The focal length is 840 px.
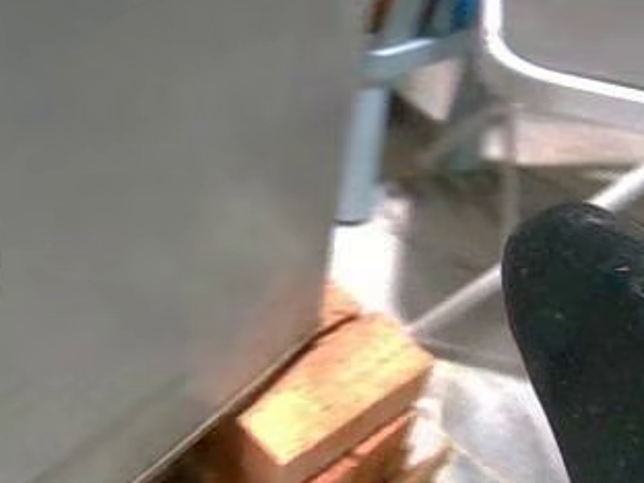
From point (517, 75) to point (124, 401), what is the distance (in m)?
0.542

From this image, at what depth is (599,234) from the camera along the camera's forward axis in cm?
9.3

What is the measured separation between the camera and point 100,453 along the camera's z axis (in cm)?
62.7

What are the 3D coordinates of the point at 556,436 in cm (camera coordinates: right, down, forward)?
(2.5, 2.1, 9.9)

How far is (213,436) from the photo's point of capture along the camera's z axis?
0.846m

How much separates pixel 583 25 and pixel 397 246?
427 mm

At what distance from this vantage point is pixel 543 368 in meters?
0.100

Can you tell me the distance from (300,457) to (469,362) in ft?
1.340

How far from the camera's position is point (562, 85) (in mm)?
904

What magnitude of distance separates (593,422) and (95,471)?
60.1 centimetres

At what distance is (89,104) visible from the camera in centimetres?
43.8

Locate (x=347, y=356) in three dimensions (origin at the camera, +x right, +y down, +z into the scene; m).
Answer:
(0.024, 0.115, 0.872)

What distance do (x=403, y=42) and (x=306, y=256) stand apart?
1.701 feet

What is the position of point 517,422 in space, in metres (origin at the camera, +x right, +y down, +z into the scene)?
(0.231, 0.218, 1.078)

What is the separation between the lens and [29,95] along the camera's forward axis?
0.401 meters

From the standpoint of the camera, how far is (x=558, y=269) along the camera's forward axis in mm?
96

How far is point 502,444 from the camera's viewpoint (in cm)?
105.0
